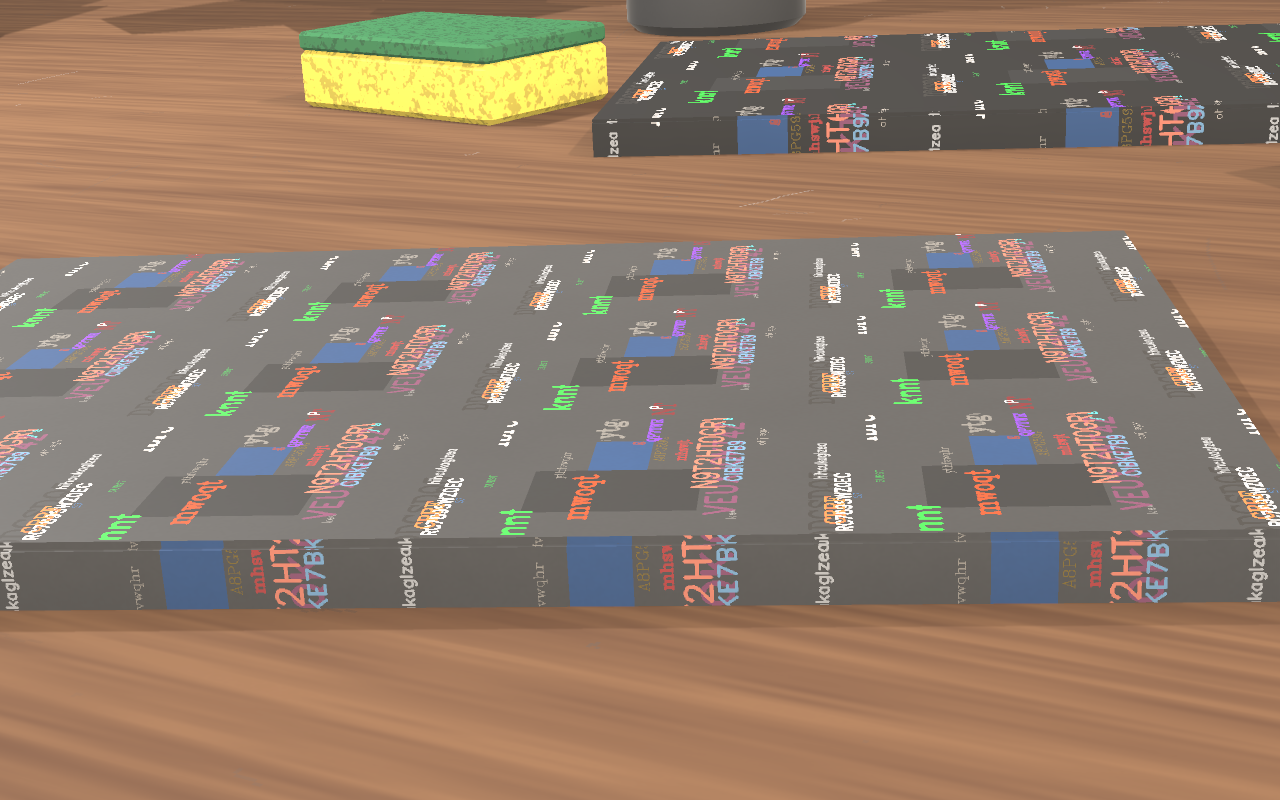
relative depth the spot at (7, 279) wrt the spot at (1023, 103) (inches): -5
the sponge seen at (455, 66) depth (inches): 24
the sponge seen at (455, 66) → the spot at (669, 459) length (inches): 14
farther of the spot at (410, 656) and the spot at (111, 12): spot at (111, 12)
